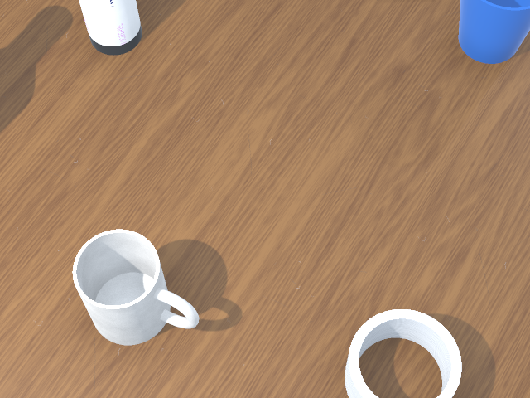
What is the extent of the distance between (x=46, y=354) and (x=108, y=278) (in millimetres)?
86

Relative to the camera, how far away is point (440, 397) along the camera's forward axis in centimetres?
74.7

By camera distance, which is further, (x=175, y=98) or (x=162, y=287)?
(x=175, y=98)

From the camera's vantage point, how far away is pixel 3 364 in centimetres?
81.4

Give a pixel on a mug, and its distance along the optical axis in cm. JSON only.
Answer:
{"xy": [122, 280], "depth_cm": 84.6}

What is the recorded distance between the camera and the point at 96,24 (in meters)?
0.93

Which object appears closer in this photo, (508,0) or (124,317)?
(124,317)

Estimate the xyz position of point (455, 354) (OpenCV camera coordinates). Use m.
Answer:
(0.157, 0.128, 0.764)

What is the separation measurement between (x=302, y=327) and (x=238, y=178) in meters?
0.16

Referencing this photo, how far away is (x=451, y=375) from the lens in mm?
755

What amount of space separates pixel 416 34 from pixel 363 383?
40.4 centimetres

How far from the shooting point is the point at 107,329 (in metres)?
0.79

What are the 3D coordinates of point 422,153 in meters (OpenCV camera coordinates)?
(0.155, -0.044, 0.911)

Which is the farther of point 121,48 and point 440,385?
point 121,48

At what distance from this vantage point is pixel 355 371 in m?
0.76

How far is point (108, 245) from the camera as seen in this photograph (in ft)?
2.61

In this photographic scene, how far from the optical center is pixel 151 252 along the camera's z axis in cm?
78.1

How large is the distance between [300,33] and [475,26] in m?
0.18
